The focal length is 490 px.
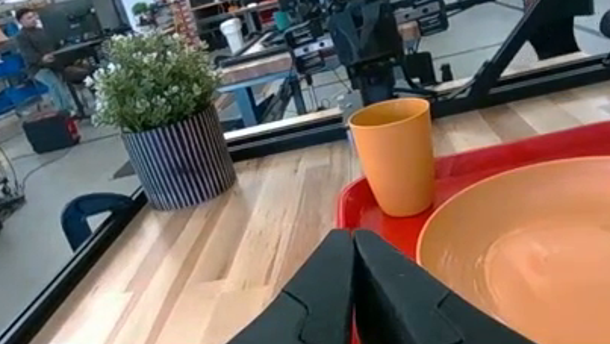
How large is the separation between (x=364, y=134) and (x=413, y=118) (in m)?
0.047

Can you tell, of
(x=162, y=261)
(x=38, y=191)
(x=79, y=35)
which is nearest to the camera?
(x=162, y=261)

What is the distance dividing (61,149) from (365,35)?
522.5 centimetres

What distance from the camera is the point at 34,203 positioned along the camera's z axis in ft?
12.696

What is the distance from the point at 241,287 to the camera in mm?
467

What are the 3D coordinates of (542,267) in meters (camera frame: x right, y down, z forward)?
(0.180, 0.072, 0.368)

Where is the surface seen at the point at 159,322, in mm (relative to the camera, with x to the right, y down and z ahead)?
(-133, 137, 451)

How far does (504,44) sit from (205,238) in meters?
0.498

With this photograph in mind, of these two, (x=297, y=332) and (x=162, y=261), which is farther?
(x=162, y=261)

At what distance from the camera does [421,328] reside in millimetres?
64

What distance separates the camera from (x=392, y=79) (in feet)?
2.326

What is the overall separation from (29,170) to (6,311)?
2716 mm

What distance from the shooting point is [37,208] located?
3.773 meters

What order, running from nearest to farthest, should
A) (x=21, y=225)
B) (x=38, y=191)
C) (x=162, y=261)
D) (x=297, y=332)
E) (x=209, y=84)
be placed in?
(x=297, y=332) → (x=162, y=261) → (x=209, y=84) → (x=21, y=225) → (x=38, y=191)

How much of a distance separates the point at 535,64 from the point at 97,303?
0.712 m

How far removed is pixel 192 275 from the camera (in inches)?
20.07

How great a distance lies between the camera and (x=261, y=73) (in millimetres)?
1798

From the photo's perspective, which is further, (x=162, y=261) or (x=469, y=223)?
(x=162, y=261)

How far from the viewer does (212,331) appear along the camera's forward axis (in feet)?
1.377

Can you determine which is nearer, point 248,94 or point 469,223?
point 469,223

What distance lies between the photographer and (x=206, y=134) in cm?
65.6

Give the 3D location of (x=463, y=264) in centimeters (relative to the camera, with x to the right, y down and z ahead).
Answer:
(12.8, 7.4, 39.4)

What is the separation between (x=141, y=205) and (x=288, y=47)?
1.210m
